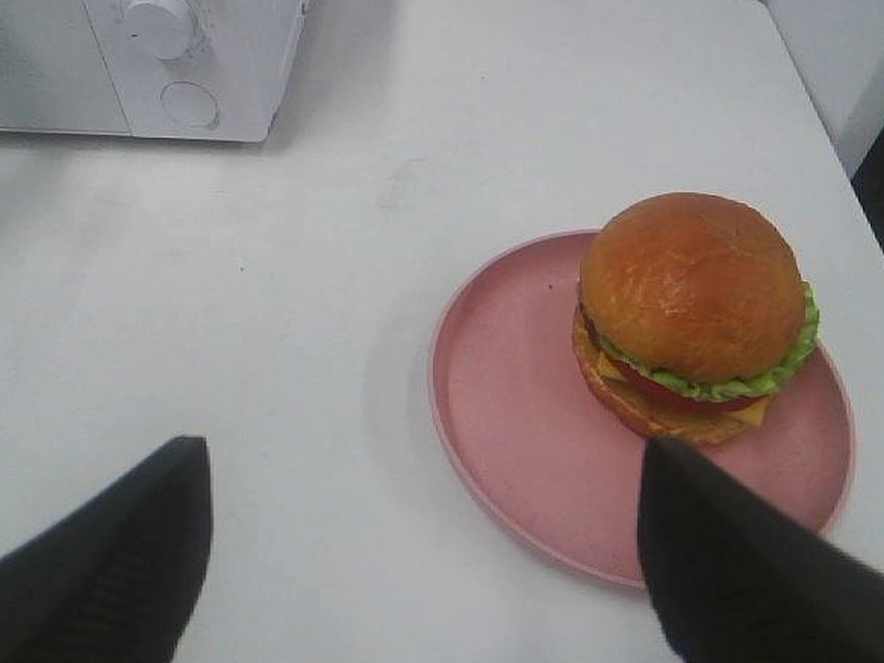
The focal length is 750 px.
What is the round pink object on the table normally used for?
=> It is normally used for holding or serving food.
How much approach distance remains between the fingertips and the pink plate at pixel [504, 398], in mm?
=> Approx. 254 mm
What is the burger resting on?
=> a pink plate
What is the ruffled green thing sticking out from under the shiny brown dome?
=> It is lettuce, or a toy version of it.
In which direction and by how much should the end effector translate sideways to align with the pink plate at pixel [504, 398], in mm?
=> Right: 46 mm
